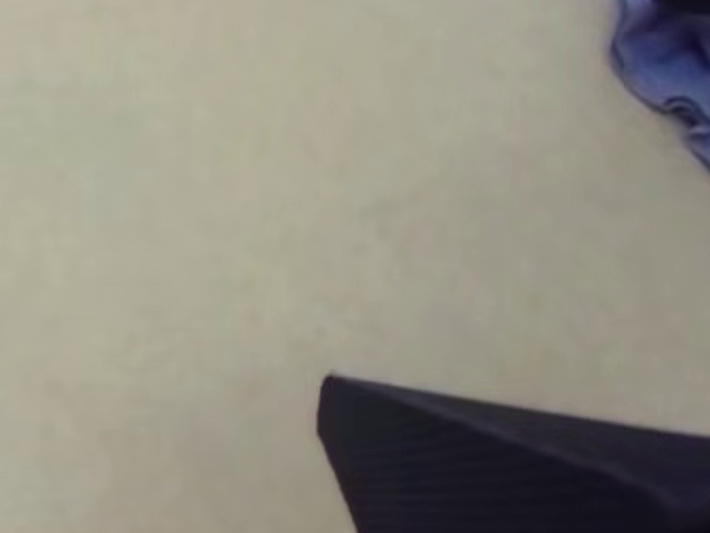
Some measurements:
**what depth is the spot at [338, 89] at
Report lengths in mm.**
Approx. 319 mm.

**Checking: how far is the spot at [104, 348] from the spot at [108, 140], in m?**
Approx. 0.097 m.

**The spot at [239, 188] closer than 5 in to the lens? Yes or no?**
No.

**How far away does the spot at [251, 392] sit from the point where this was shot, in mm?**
Approx. 244 mm.

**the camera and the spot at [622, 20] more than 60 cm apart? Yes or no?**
No.

